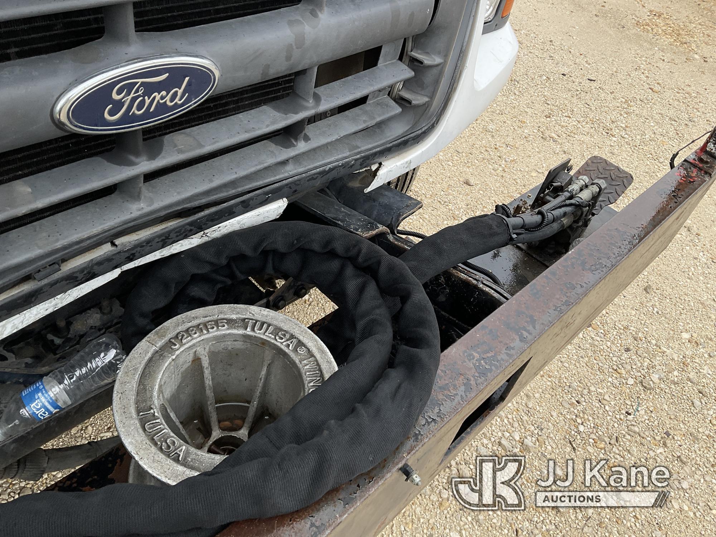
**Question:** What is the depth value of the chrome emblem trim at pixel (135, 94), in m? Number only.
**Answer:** 1.10

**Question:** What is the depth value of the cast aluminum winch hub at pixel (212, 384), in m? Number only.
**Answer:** 1.39

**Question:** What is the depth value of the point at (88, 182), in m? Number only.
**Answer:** 1.16

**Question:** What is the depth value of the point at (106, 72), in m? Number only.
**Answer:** 1.07

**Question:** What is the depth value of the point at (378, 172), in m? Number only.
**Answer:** 1.56

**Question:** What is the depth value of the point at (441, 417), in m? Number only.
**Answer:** 1.21

